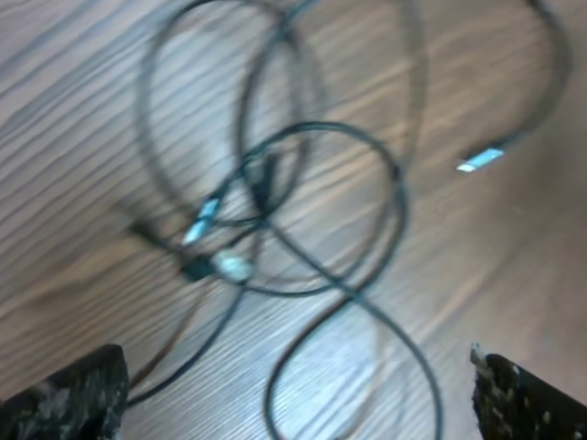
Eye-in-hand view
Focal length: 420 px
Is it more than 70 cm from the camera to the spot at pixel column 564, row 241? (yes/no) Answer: No
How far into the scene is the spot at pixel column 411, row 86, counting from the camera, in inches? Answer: Approximately 11.0 in
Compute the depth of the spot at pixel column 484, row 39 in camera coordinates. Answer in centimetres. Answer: Approximately 29.2 cm
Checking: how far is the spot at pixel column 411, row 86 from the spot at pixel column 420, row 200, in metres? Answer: Approximately 0.077 m
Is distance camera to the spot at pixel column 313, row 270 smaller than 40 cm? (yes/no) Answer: Yes
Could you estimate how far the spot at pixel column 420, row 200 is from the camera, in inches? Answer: Approximately 11.5 in
